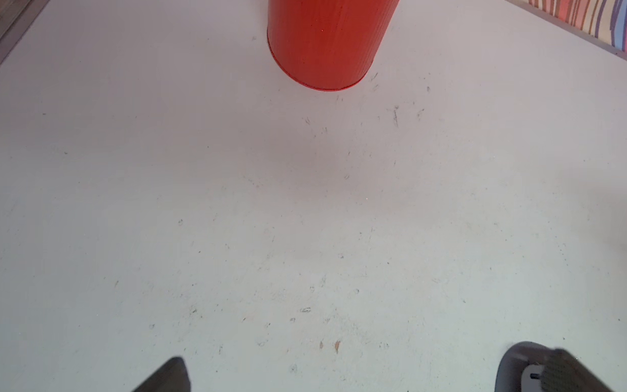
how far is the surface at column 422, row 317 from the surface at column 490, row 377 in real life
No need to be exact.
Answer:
About 0.07 m
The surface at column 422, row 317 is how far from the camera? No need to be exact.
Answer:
About 0.28 m
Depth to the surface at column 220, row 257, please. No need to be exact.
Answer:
About 0.27 m
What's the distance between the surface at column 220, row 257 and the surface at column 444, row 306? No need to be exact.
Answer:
About 0.19 m
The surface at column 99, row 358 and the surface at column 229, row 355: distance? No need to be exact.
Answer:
About 0.08 m
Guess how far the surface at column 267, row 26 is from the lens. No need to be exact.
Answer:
About 0.32 m
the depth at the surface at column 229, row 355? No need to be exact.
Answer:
About 0.25 m
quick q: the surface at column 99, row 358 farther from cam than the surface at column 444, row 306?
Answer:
Nope
